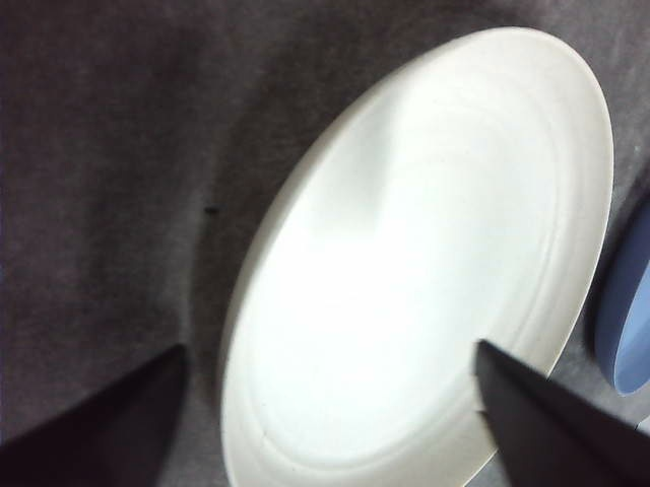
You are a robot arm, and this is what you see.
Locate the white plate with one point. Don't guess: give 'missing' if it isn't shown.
<427, 264>
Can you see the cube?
no
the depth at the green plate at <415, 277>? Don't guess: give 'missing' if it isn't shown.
missing
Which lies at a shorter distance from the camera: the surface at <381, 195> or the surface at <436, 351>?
the surface at <381, 195>
